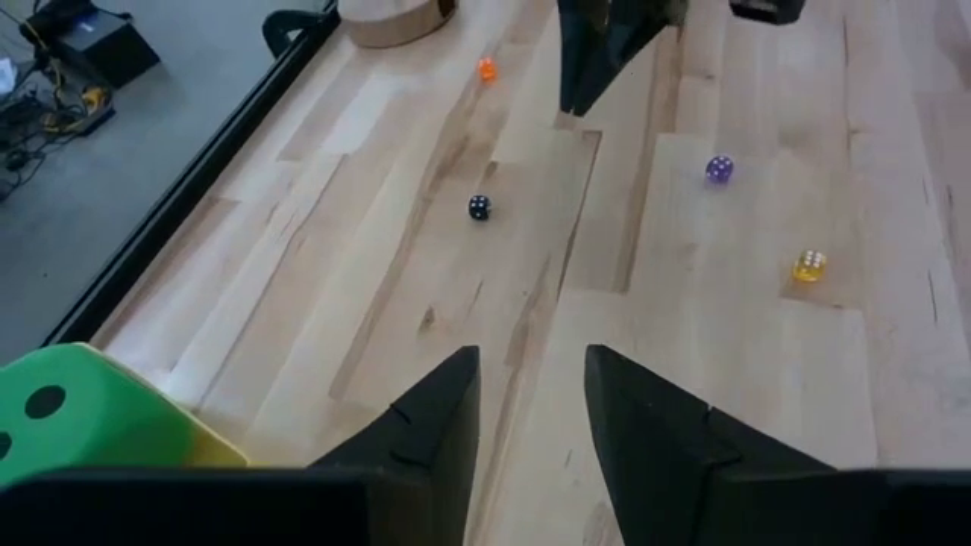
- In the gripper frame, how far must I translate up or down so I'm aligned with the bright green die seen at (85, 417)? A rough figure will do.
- Down: 92 millimetres.
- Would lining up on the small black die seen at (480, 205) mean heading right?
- No.
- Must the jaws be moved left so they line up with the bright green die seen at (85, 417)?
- Yes.
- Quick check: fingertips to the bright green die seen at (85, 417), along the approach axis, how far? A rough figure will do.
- 105 millimetres.
